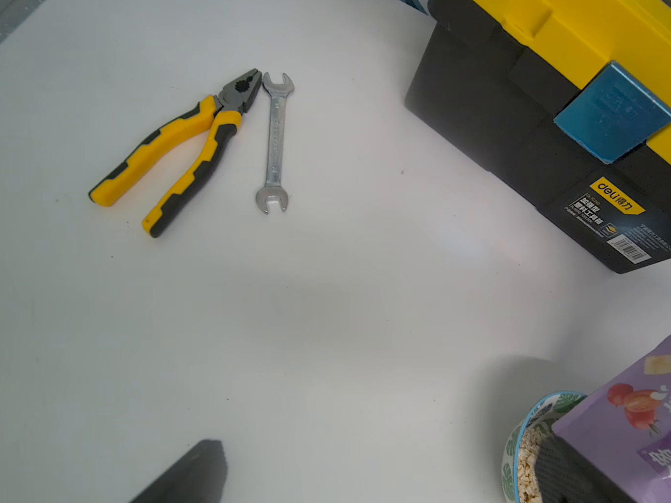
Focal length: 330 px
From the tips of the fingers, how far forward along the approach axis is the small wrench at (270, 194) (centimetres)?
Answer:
21.6
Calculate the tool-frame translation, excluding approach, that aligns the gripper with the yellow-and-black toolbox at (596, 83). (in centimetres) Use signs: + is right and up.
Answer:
[+17.1, +9.0]
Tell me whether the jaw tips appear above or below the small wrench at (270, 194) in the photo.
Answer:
below
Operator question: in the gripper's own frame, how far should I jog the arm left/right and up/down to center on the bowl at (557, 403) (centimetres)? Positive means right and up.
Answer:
[+14.8, -13.2]
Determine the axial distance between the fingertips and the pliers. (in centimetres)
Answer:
24.6
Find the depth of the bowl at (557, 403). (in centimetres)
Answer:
27.3
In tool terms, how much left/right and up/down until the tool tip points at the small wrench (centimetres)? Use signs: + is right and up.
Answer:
[-9.3, +1.1]
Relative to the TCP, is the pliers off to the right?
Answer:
no
